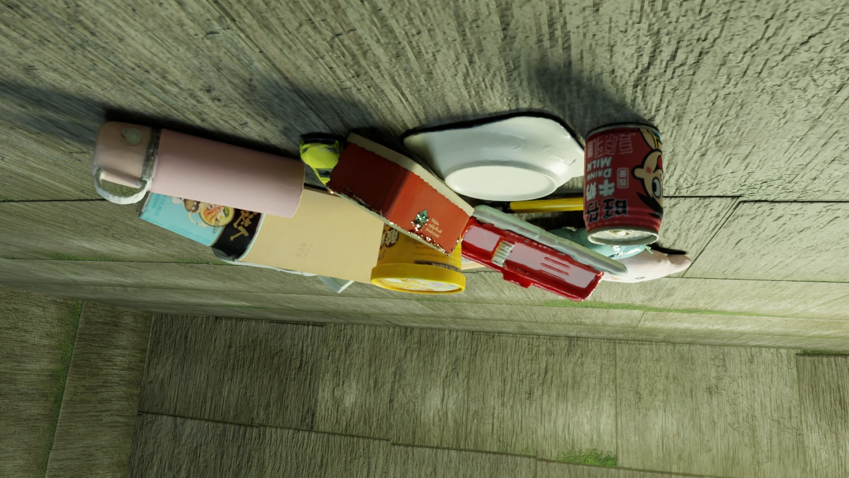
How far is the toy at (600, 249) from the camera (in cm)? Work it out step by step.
Endpoints: (551, 229), (637, 254)
Actual size ~ 12.4 cm
Apparent size = sqrt((637 - 551)**2 + (254 - 229)**2) = 90 px
Focal length ~ 610 px
Depth = focal length * actual size / apparent size = 610 * 12.4 / 90 = 84.0 cm
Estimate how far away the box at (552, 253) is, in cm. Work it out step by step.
Endpoints: (474, 208), (624, 272)
Actual size ~ 21.1 cm
Apparent size = sqrt((624 - 474)**2 + (272 - 208)**2) = 163 px
Depth = focal length * actual size / apparent size = 610 * 21.1 / 163 = 79.0 cm
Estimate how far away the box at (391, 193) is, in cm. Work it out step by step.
Endpoints: (339, 156), (465, 227)
Actual size ~ 15.0 cm
Apparent size = sqrt((465 - 339)**2 + (227 - 156)**2) = 145 px
Depth = focal length * actual size / apparent size = 610 * 15.0 / 145 = 63.1 cm
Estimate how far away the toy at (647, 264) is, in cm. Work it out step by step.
Endpoints: (603, 279), (691, 260)
Actual size ~ 14.1 cm
Apparent size = sqrt((691 - 603)**2 + (279 - 260)**2) = 90 px
Depth = focal length * actual size / apparent size = 610 * 14.1 / 90 = 95.6 cm
